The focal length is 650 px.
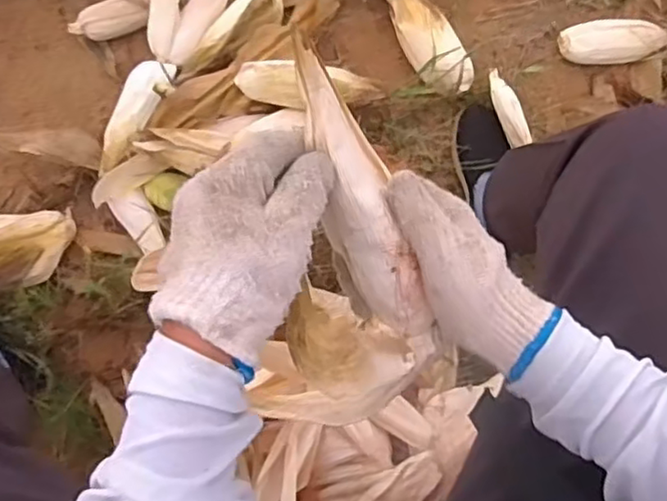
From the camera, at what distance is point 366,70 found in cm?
104.5

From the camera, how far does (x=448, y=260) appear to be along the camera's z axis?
395 mm

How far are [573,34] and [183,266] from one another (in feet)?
2.833

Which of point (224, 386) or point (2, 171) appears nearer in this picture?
point (224, 386)

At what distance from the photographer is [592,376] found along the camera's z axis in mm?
399

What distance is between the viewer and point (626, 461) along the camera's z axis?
39.1 centimetres

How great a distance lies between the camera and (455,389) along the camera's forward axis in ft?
2.650

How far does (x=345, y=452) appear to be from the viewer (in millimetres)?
759

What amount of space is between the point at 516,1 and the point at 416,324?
810 millimetres

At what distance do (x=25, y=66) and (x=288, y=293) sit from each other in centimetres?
99.4

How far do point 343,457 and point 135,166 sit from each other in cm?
49.5

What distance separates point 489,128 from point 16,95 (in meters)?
0.804

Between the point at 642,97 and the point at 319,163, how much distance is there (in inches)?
33.04

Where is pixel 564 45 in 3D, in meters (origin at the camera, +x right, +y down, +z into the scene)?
(0.368, -0.328, 1.000)

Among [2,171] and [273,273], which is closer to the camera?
[273,273]

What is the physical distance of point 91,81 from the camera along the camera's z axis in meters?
1.033

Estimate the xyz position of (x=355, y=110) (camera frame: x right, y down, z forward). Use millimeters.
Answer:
(34, -213, 961)

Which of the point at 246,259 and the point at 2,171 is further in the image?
the point at 2,171

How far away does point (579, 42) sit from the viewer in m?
0.986

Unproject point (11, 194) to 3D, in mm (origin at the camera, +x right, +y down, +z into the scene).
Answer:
(-481, -88, 996)

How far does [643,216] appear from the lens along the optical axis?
51.3cm
